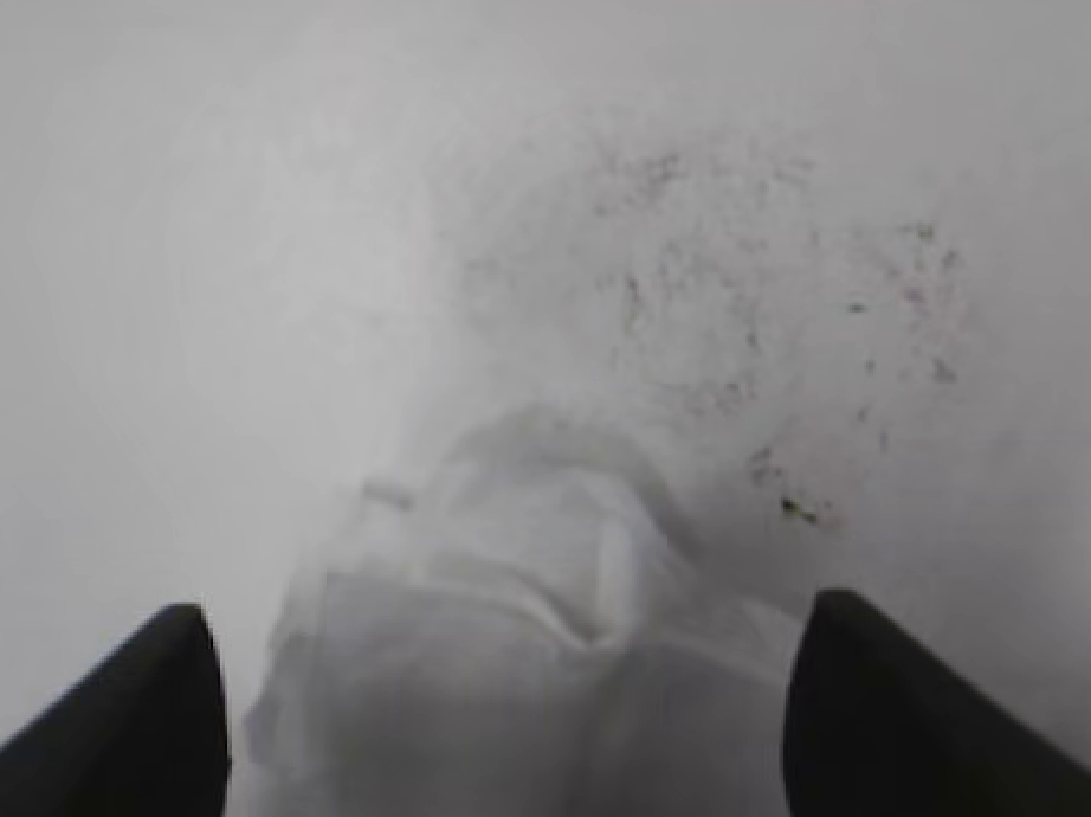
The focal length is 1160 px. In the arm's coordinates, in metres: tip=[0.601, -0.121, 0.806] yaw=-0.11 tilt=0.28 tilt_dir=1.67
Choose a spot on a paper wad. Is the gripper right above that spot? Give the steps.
Paper wad: at (528, 642)
Going straight down, the gripper lands at: (514, 662)
Error right in the image ≈ 0.002 m
Error up in the image ≈ 0.002 m
Image right, in the arm's axes = (cos(yaw), sin(yaw)) = (cos(-0.11), sin(-0.11)) = (0.994, -0.110)
Image up, in the arm's axes = (-sin(yaw), cos(yaw)) = (0.110, 0.994)
Move = error right * image right + error up * image up = 0.002 * (0.994, -0.110) + 0.002 * (0.110, 0.994) = (0.002, 0.002) m
New position = tip + move = (0.601, -0.121) + (0.002, 0.002) = (0.603, -0.119) m
Length of the move = sqrt(0.002^2 + 0.002^2) = 0.003 m
Lined up (within 0.02 m)? 0.003 < 0.02, so yes
